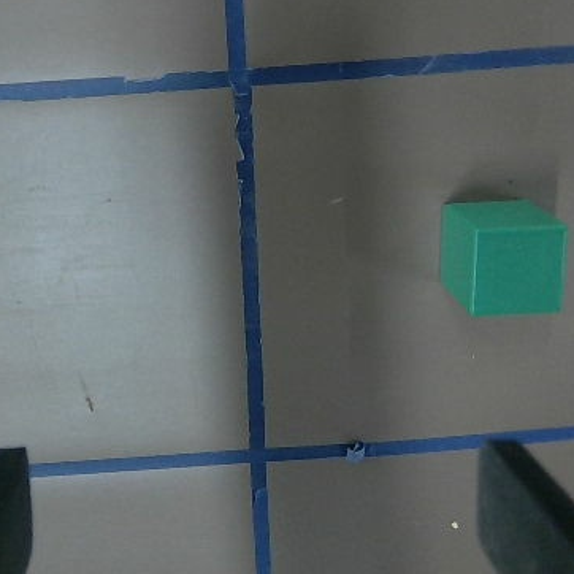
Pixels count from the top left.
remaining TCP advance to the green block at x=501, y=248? 22.1 cm
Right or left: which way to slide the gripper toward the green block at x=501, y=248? right
